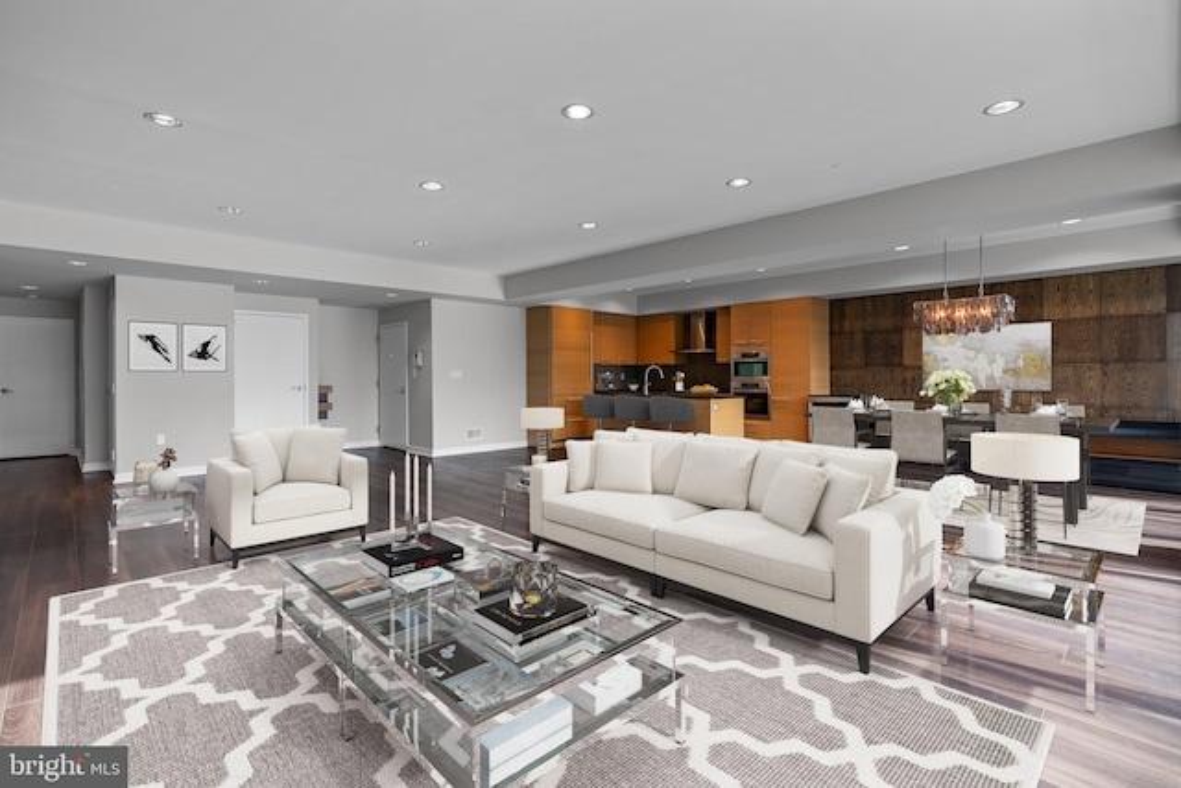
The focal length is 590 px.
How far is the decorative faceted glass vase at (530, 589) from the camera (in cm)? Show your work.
Edges: (532, 559), (532, 618)
Actual size ≈ 21.8 cm
Size in pixels = 618 - 559 = 59 px
Depth = focal length × actual size / size in pixels = 590 × 21.8 / 59 = 218.0 cm
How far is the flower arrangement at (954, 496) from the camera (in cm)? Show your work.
Edges: (928, 501), (979, 491)
Actual size ≈ 22.4 cm
Size in pixels = √((979 - 928)² + (501 - 491)²) = 52 px
Depth = focal length × actual size / size in pixels = 590 × 22.4 / 52 = 254.2 cm
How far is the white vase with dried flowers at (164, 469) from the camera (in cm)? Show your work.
Edges: (173, 448), (152, 494)
Actual size ≈ 34.2 cm
Size in pixels = √((173 - 152)² + (494 - 448)²) = 51 px
Depth = focal length × actual size / size in pixels = 590 × 34.2 / 51 = 395.6 cm
